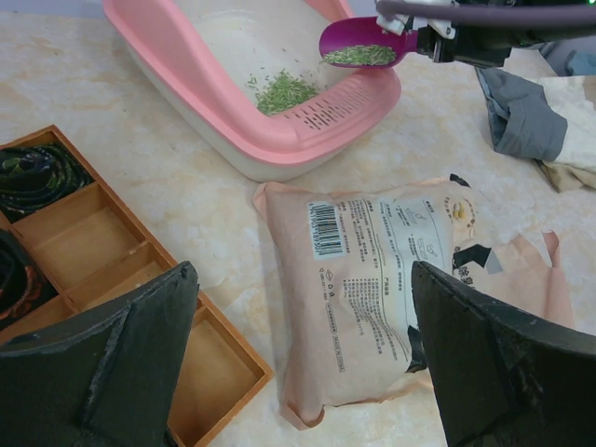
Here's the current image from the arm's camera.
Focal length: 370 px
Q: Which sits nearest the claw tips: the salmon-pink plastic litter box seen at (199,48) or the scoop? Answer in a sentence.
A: From the fingertips, the nearer of the salmon-pink plastic litter box and the scoop is the salmon-pink plastic litter box.
